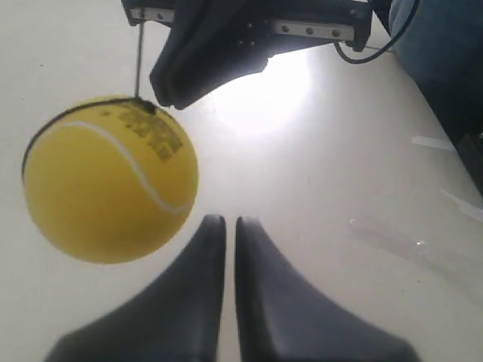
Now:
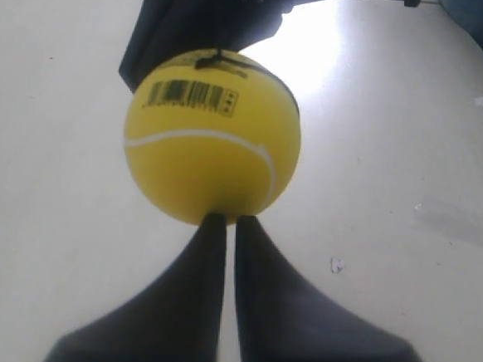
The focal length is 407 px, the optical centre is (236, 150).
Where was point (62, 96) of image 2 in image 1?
[52, 102]
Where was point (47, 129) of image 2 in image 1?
[37, 130]
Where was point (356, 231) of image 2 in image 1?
[301, 237]
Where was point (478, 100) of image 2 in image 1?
[414, 139]
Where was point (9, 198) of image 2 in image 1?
[1, 187]
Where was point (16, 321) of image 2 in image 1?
[5, 291]
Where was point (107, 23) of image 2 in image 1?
[96, 39]
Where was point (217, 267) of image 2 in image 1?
on the gripper
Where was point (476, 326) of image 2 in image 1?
[389, 318]
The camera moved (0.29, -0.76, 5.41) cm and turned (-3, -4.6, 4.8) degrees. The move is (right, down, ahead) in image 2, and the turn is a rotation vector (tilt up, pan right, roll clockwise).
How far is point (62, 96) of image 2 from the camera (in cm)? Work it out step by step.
In image 1: (52, 102)
Lens distortion: small
With the camera's turn undone = (52, 102) rotated by (3, 4.6, -4.8) degrees = (85, 96)
Disparity in x = 85 - 62 = 23 px
Pixels from centre = 85 - 236 = -151 px
Depth = (focal length · move right - pixels from centre · move ahead) / disparity = (407 · 0.29 - (-151) · 5.41) / 23 = (118.03 - (-816.91)) / 23 = 934.94 / 23 = 40.6 cm
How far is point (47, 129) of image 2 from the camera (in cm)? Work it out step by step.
In image 1: (37, 130)
Lens distortion: small
With the camera's turn undone = (37, 130) rotated by (3, 4.6, -4.8) degrees = (74, 125)
Disparity in x = 74 - 47 = 27 px
Pixels from centre = 74 - 236 = -162 px
Depth = (focal length · move right - pixels from centre · move ahead) / disparity = (407 · 0.29 - (-162) · 5.41) / 27 = (118.03 - (-876.42)) / 27 = 994.45 / 27 = 36.8 cm
